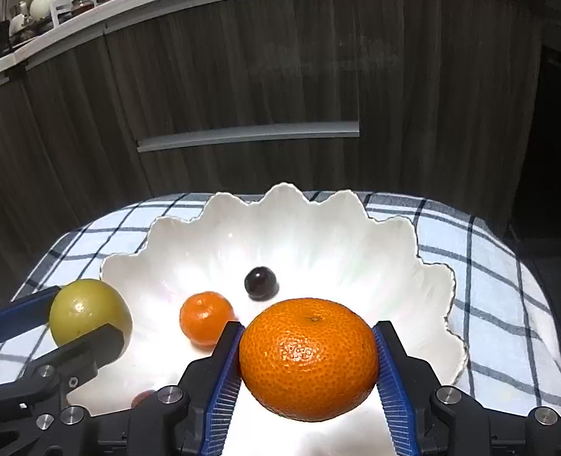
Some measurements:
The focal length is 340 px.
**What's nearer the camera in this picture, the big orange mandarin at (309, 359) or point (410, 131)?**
big orange mandarin at (309, 359)

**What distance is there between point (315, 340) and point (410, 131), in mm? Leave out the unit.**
719

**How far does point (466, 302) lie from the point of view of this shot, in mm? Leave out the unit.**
255

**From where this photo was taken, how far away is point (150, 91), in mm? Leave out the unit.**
754

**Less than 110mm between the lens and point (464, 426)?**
Yes

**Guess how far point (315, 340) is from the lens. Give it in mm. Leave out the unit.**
95

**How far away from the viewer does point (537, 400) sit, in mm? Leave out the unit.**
170

